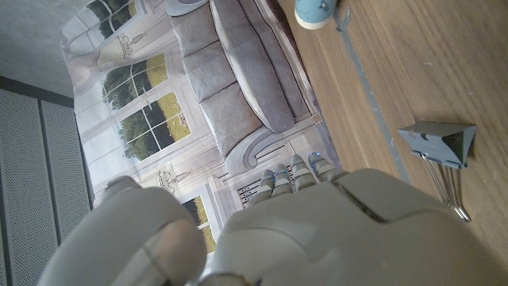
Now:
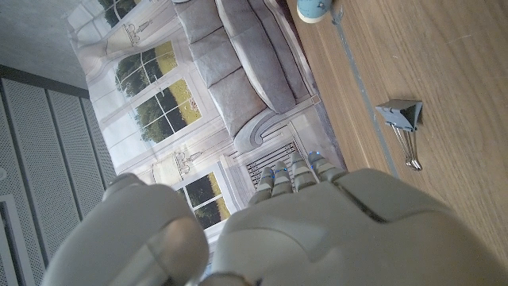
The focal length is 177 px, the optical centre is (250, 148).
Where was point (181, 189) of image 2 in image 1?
hidden
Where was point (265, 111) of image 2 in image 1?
[261, 130]
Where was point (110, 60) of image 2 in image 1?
[99, 71]
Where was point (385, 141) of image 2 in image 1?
[407, 174]
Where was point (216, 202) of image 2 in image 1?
[202, 232]
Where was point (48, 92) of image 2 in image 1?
[42, 104]
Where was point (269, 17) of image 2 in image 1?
[267, 32]
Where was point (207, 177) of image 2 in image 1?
[193, 201]
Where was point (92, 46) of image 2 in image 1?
[83, 57]
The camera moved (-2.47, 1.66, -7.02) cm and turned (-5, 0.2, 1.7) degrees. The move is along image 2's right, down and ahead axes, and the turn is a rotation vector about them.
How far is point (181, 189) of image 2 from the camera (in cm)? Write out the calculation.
Same point in image 1: hidden, so can't triangulate
Estimated depth ≈ 70.4 cm
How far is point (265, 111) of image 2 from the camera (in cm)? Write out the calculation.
Same point in image 1: (261, 130)
Lens distortion: small
With the camera's turn undone = (261, 130) rotated by (5, -0.2, -1.7) degrees = (260, 114)
Parallax in x = 260 - 265 = -5 px, too small to triangulate
Estimated depth ≈ 65.6 cm
